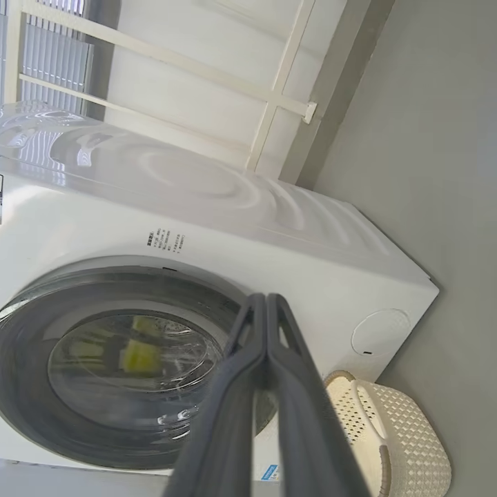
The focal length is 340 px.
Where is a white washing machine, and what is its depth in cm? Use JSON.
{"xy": [88, 242], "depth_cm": 42.4}
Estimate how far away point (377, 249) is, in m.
0.60
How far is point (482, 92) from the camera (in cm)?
56.5
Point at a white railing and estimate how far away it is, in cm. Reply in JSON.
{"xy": [12, 85], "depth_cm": 99.1}
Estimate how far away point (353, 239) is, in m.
0.60
